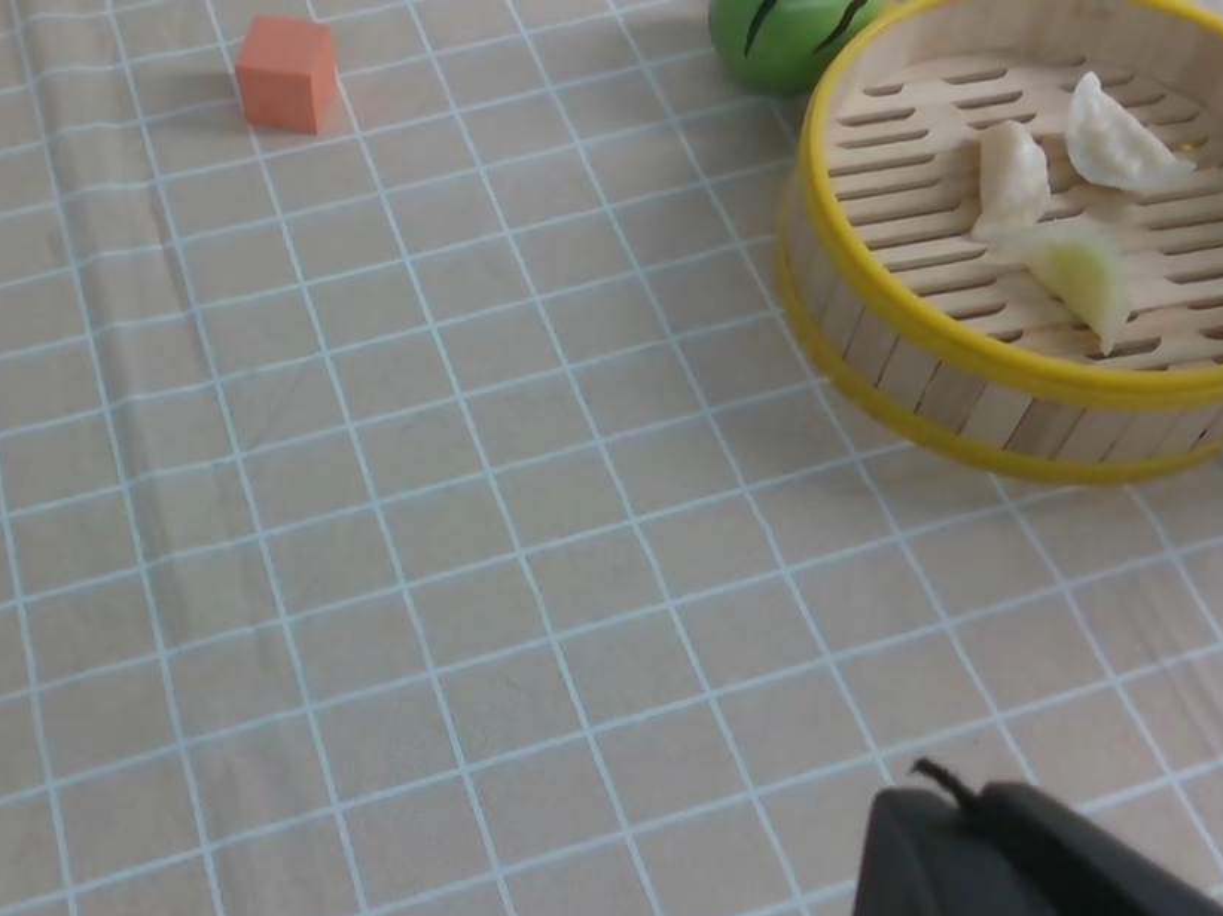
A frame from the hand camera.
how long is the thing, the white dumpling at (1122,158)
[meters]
About 0.051 meters

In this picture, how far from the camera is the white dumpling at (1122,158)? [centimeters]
About 57.3 centimeters

